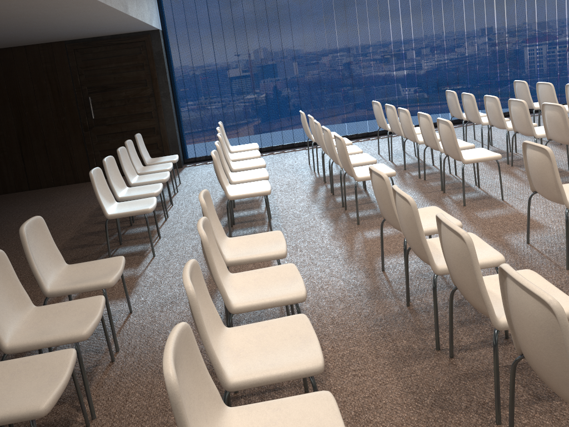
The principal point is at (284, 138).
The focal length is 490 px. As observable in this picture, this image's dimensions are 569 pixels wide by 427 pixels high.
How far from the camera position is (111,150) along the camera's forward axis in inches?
339

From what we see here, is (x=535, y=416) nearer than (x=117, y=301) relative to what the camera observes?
Yes

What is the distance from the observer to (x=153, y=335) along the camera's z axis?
3.33 metres

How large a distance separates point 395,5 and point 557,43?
3335 mm

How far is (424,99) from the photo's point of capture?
367 inches

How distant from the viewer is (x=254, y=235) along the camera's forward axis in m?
3.63

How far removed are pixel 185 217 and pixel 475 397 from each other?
160 inches

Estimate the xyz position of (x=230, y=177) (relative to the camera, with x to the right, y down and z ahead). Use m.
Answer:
(-0.62, 0.45, 5.59)

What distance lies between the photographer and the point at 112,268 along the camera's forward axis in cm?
339

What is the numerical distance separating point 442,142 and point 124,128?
557 cm

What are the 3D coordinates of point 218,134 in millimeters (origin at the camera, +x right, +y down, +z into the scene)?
(-814, -42, 6023)

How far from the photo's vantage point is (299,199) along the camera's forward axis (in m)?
5.97

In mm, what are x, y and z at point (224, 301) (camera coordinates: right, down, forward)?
(-319, 869, 2602)

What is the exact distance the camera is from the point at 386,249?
4228 mm

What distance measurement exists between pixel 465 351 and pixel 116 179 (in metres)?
4.12

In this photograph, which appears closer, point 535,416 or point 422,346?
point 535,416

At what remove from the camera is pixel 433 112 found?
30.7ft

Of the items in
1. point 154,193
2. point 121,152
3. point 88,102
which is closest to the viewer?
point 154,193

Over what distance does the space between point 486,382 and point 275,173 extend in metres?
5.16

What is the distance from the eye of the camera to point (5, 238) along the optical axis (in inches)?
234

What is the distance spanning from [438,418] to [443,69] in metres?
7.81

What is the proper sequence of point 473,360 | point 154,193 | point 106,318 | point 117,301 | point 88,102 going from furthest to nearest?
1. point 88,102
2. point 154,193
3. point 117,301
4. point 106,318
5. point 473,360
